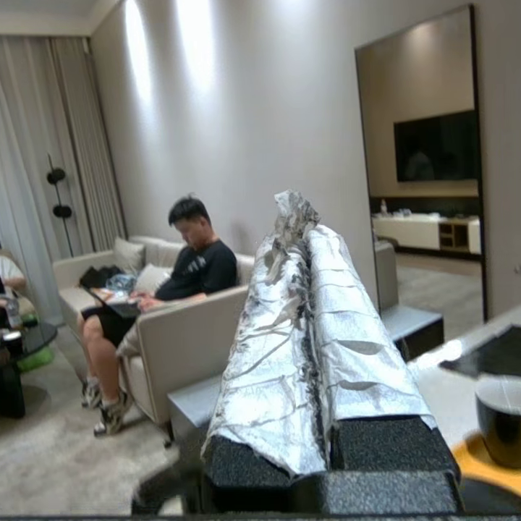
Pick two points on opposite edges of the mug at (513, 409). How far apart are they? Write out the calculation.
Actual size ~ 12.3 cm
Edges: (513, 375), (513, 469)
Size in pixels = 469 - 375 = 94 px
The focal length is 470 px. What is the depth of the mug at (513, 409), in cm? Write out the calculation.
Depth = focal length * actual size / size in pixels = 470 * 12.3 / 94 = 61.5 cm
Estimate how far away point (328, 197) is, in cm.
212.0
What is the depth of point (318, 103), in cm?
204.6
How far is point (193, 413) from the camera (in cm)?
207.2
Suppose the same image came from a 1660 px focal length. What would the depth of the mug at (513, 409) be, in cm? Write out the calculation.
Depth = focal length * actual size / size in pixels = 1660 * 12.3 / 94 = 217.2 cm
